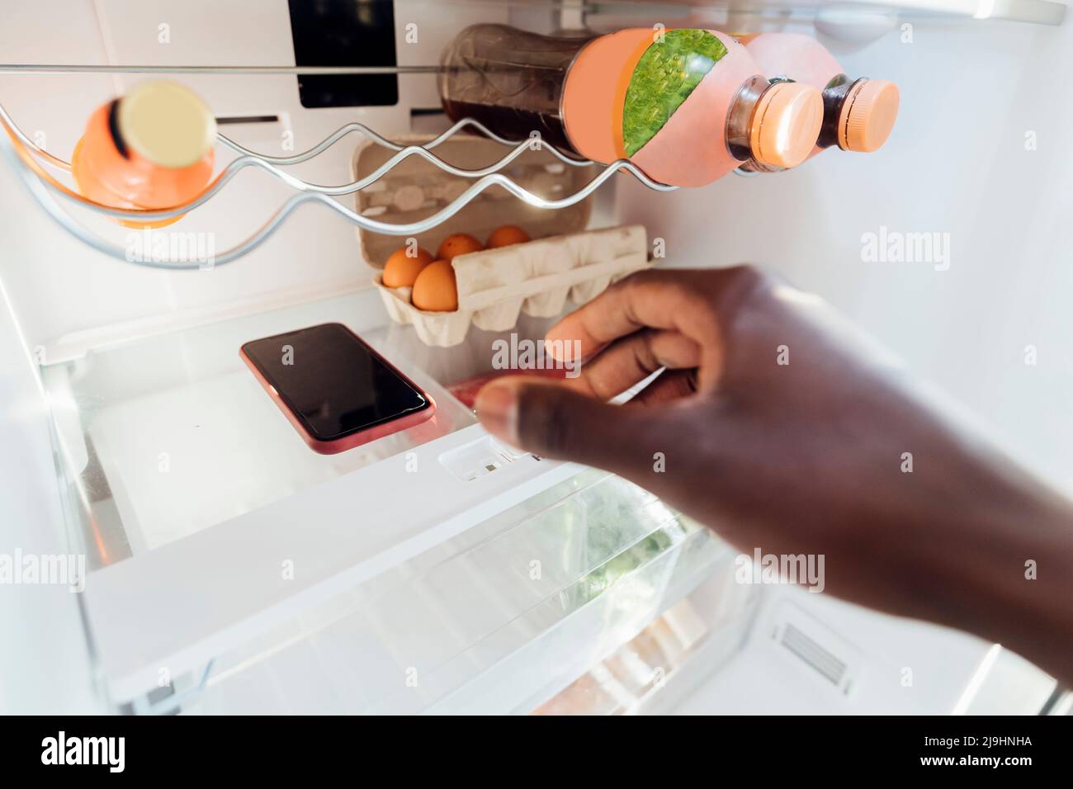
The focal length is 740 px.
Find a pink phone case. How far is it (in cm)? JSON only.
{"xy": [354, 436], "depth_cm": 46.6}
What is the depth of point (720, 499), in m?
0.350
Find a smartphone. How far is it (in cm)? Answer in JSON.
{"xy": [336, 388], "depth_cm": 50.7}
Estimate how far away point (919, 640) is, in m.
0.609
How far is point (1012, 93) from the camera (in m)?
0.469
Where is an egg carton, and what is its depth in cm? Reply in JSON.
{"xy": [525, 282], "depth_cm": 58.1}
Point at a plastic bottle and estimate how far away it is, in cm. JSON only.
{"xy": [633, 99], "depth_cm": 46.2}
